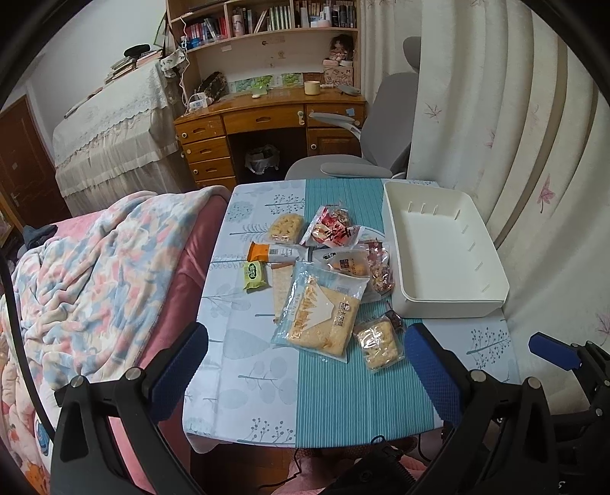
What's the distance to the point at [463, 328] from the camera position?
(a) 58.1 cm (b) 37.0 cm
(b)
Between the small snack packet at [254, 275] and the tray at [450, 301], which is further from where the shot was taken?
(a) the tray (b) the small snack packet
(b)
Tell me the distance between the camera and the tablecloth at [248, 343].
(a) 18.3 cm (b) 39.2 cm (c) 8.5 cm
(b)
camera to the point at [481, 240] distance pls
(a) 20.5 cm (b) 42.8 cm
(b)
